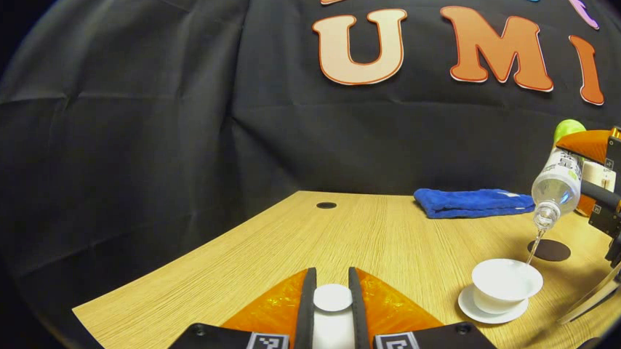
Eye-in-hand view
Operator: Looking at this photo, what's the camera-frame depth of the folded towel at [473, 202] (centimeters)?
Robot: approximately 50.5 centimeters
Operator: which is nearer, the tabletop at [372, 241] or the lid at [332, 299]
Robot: the lid
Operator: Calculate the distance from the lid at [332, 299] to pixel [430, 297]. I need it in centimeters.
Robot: approximately 22.7 centimeters
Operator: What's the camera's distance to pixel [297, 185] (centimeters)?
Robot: approximately 87.0 centimeters
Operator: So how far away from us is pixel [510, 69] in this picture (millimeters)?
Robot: approximately 440 millimeters
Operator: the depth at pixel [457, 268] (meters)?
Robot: approximately 0.292 meters
